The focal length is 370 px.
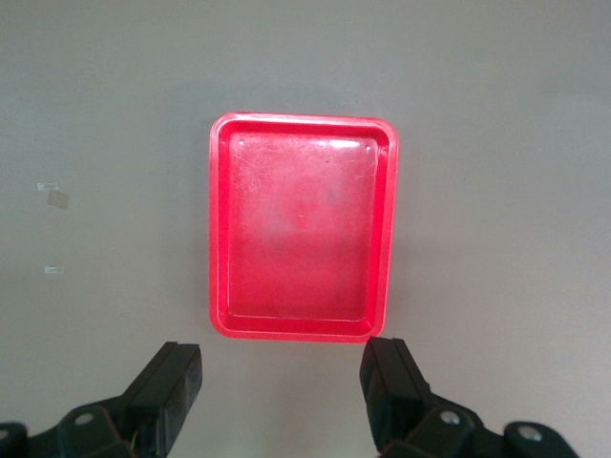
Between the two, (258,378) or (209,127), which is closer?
(209,127)

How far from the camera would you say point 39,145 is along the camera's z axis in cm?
54.7

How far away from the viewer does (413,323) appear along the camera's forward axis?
0.587m

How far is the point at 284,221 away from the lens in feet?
1.839

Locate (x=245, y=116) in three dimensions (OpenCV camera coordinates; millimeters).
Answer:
(-86, -158, 512)

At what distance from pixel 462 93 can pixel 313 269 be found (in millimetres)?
339

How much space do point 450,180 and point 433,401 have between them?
45.0 centimetres

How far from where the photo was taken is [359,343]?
1.857 ft

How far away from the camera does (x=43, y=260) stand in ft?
1.887

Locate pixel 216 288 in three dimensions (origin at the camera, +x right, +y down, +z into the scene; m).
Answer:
(-0.137, 0.087, 0.551)

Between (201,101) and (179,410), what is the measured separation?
46.6cm

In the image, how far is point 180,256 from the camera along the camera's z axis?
0.573 meters

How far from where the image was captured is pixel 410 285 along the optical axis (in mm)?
577

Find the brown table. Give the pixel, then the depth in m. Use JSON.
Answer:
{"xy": [505, 285], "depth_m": 0.576}

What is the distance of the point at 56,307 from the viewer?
0.587 metres

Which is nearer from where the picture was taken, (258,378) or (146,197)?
(146,197)

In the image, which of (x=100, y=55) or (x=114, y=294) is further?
(x=114, y=294)

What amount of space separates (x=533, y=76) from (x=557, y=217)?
0.692ft
